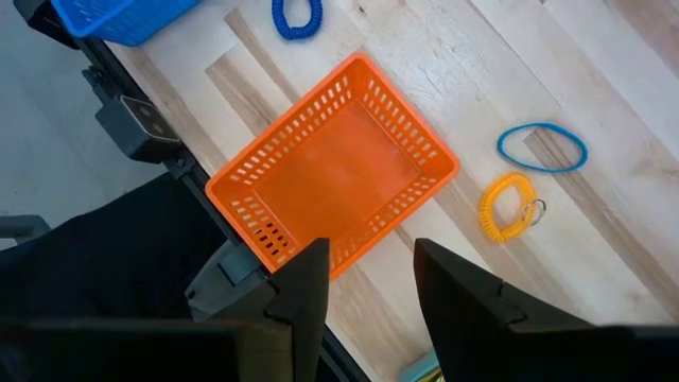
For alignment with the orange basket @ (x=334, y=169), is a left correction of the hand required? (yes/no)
Yes

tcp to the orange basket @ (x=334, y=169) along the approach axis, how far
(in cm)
About 19.5 centimetres.

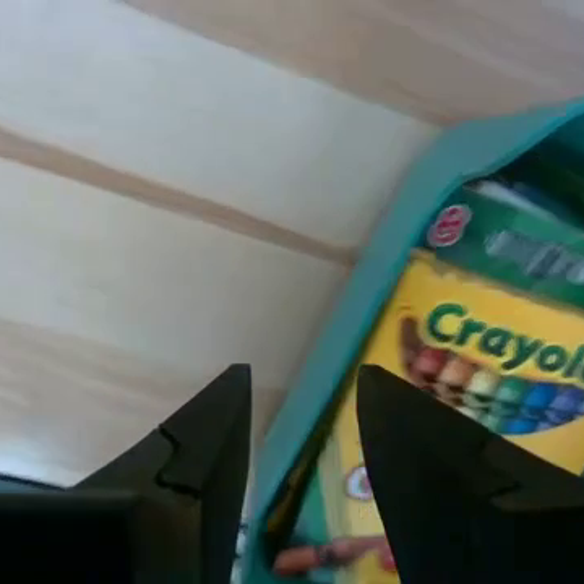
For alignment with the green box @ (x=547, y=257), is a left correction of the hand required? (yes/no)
No

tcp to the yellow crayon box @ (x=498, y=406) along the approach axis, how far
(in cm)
About 1.3 centimetres.

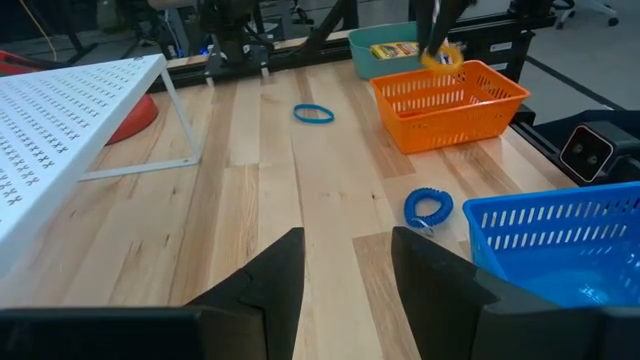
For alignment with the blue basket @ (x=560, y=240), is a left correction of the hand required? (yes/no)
No

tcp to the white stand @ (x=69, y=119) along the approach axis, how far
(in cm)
About 14.6 centimetres.

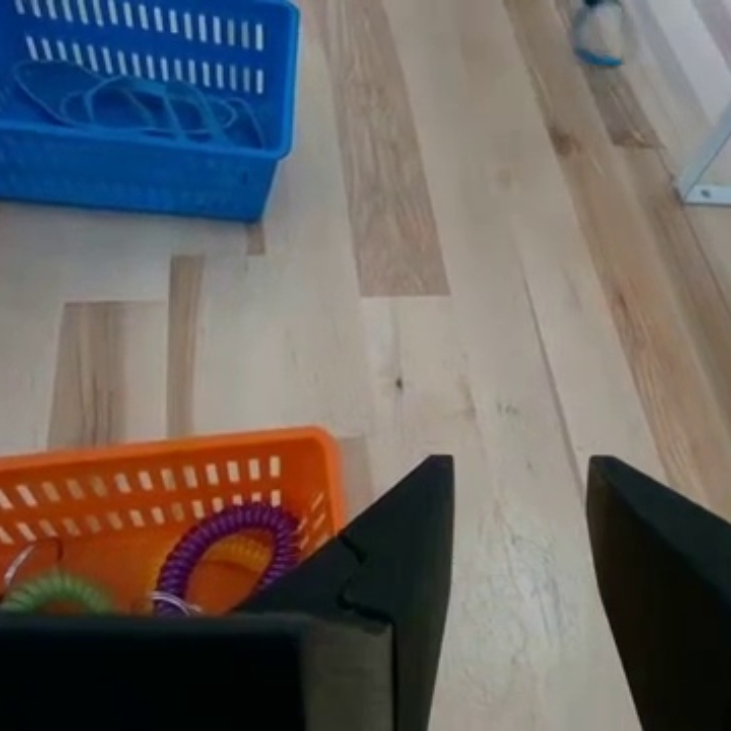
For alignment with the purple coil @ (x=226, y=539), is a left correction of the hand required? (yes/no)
Yes

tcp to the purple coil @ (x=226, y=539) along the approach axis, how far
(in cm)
About 10.9 centimetres.

